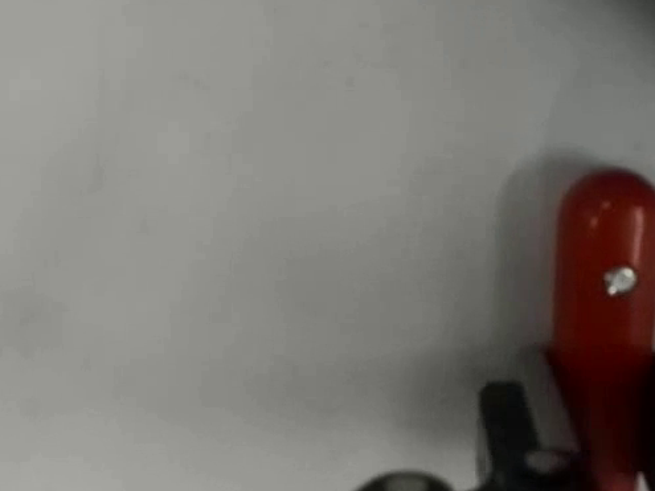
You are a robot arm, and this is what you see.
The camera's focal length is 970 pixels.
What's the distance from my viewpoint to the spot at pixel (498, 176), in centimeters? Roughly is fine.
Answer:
About 16 centimeters.
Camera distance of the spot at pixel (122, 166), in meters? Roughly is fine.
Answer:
About 0.16 meters.
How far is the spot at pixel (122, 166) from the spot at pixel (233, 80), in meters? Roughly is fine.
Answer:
About 0.02 meters.
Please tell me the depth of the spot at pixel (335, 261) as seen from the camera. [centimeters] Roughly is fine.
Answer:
About 16 centimeters.
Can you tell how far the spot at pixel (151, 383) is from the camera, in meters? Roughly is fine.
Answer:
About 0.16 meters.
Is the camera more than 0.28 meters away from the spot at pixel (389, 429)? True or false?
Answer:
False.
